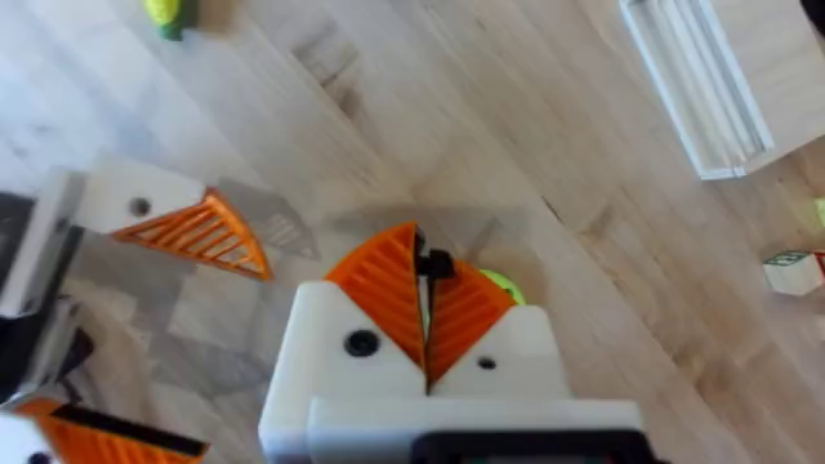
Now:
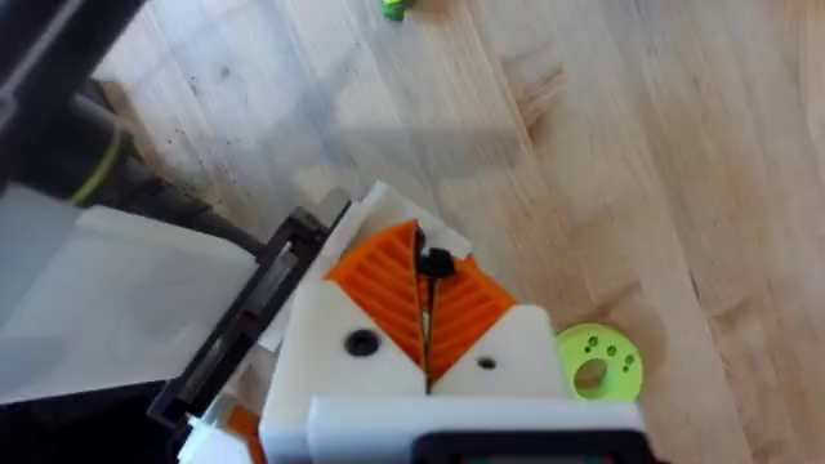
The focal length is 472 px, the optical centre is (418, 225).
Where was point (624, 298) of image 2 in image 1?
[488, 238]
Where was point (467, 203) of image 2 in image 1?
[303, 187]
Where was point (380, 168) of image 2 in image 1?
[210, 176]
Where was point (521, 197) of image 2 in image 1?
[353, 168]
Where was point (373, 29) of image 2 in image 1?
[166, 55]
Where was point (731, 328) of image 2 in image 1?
[600, 237]
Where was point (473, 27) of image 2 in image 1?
[260, 29]
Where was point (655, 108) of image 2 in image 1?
[452, 56]
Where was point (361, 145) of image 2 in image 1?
[186, 160]
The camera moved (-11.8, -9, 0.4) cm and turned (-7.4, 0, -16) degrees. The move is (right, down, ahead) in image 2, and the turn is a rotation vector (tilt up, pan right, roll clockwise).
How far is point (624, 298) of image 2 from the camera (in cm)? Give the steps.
In image 1: (488, 238)
Lens distortion: small
Corrected for the turn = (488, 238) rotated by (7.4, 0, 16) degrees = (490, 197)
Shift in x = 490 − 624 = -134 px
Pixels from centre = 490 − 418 = 72 px
Depth = (focal length × move right − pixels from centre × move ahead) / shift = (472 × (-11.8) − 72 × 0.4) / (-134) = (-5569.6 − 28.8) / (-134) = -5598.4 / (-134) = 41.8 cm
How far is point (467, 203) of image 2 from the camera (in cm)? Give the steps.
In image 1: (303, 187)
Lens distortion: small
Corrected for the turn = (303, 187) rotated by (7.4, 0, 16) degrees = (324, 94)
Shift in x = 324 − 467 = -143 px
Pixels from centre = 324 − 418 = -94 px
Depth = (focal length × move right − pixels from centre × move ahead) / shift = (472 × (-11.8) − (-94) × 0.4) / (-143) = (-5569.6 − (-37.6)) / (-143) = -5532 / (-143) = 38.7 cm
